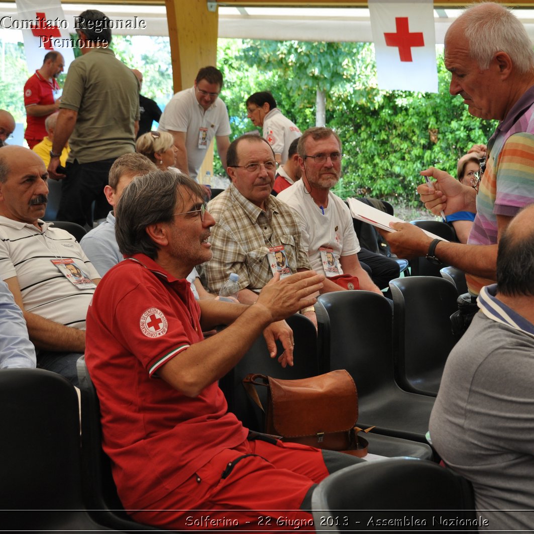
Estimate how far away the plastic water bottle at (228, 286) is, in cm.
325.2
